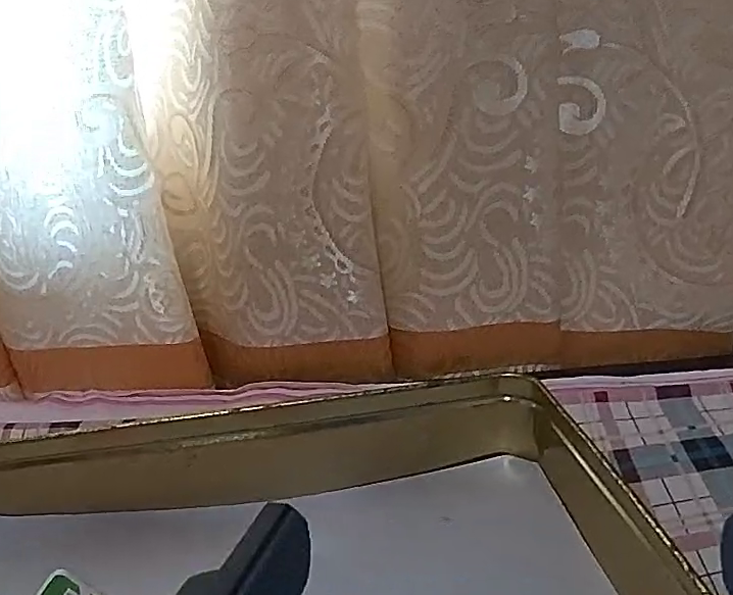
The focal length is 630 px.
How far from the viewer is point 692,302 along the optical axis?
1.073 feet

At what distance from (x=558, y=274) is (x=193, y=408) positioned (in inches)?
8.34

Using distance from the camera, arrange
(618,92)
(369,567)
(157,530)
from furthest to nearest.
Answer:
1. (618,92)
2. (157,530)
3. (369,567)

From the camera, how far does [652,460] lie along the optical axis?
259 millimetres

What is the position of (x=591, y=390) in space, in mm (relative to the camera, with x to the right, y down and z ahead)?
(119, 50, 317)

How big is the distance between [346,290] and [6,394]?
0.24 meters

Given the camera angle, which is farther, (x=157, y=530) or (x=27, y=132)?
(x=27, y=132)

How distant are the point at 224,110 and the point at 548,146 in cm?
16.0

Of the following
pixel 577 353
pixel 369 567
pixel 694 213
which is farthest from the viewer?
pixel 577 353

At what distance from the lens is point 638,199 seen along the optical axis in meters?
0.30

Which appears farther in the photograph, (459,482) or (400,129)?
(400,129)

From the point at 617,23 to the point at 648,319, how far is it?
169 mm

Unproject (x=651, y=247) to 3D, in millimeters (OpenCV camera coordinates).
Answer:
(152, -29, 313)

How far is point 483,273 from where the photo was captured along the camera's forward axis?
1.052ft

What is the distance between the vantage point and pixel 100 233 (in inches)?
12.32

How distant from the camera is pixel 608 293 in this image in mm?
328

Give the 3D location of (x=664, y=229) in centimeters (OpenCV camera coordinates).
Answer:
(15.7, -3.9, 30.8)

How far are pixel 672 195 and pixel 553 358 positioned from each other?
0.373 feet

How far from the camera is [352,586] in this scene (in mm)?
204

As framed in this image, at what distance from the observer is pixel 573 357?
1.125 ft

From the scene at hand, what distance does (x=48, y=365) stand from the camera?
358mm

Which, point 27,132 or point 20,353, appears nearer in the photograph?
point 27,132

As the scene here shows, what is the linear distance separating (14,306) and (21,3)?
17.4 centimetres
